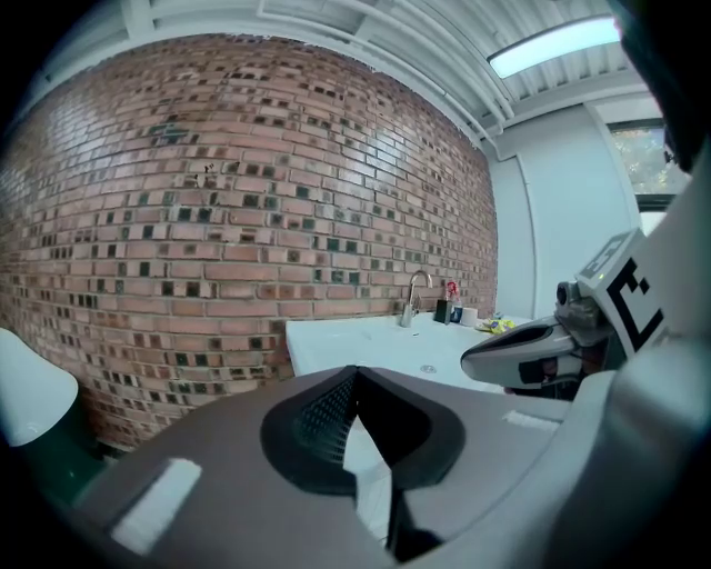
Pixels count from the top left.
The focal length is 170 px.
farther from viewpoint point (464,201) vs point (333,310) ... Point (464,201)
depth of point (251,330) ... 51 centimeters
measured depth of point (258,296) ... 51 centimeters
